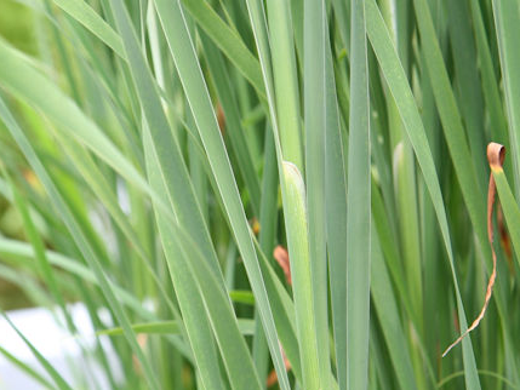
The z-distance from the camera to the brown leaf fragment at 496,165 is 66 cm.
